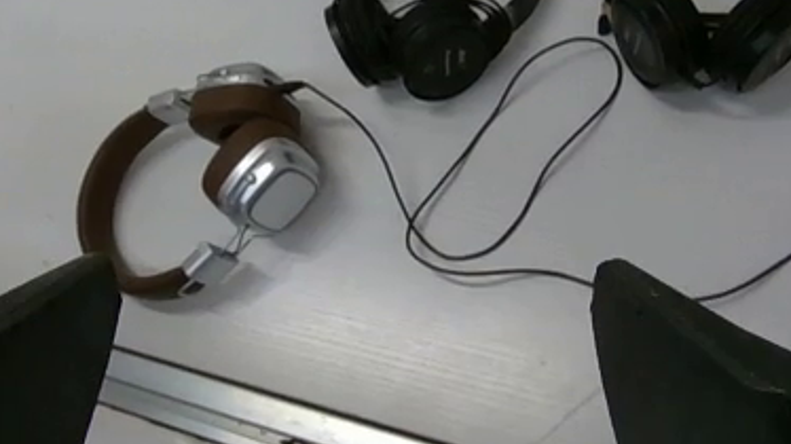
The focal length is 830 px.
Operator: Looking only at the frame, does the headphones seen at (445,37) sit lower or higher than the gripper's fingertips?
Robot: Higher
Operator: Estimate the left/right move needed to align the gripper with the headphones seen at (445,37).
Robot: Right by 4.5cm
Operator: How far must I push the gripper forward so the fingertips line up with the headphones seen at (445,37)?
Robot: About 33.7cm
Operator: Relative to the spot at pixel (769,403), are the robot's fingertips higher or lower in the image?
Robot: Higher
